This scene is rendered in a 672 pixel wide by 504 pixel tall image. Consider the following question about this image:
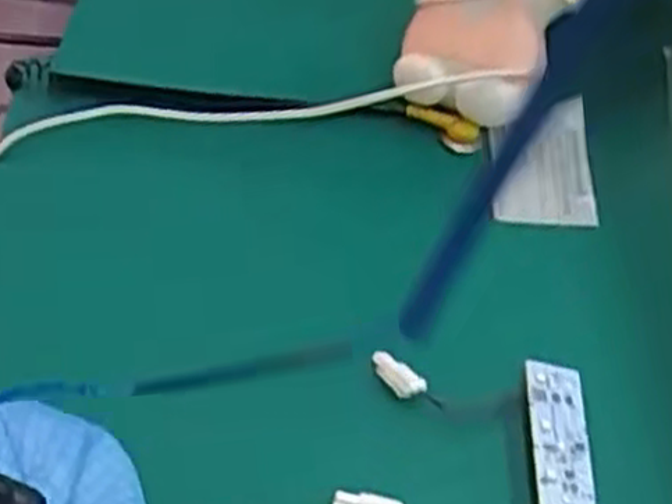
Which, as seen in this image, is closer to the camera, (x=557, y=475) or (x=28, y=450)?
(x=28, y=450)

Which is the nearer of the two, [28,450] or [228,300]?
[28,450]

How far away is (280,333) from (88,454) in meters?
0.359

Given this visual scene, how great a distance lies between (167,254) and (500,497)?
0.293 meters

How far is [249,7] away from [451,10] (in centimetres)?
66.9

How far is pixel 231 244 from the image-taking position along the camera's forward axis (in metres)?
0.629

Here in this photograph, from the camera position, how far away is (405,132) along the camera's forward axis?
0.584m

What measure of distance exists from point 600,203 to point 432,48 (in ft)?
0.404

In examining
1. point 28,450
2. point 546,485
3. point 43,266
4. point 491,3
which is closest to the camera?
point 28,450

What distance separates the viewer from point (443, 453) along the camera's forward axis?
1.420 feet

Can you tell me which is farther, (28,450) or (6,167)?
(6,167)

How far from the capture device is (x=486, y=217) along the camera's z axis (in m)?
0.541

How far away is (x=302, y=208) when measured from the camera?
61.7 cm

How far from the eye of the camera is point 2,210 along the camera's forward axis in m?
0.588

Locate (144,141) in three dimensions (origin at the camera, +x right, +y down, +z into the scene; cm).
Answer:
(-10.6, -6.1, 56.0)

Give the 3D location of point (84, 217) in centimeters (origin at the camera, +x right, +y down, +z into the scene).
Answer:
(-15.0, -2.1, 59.7)

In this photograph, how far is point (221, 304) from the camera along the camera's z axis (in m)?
0.662

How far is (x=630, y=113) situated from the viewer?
1.885 feet

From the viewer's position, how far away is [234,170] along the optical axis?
22.97 inches

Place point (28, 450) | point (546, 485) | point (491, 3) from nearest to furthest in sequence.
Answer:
point (28, 450) < point (546, 485) < point (491, 3)

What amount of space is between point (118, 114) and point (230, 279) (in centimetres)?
14.6

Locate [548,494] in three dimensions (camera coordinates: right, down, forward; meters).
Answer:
(0.084, 0.096, 0.402)

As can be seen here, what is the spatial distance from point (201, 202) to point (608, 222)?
227 mm
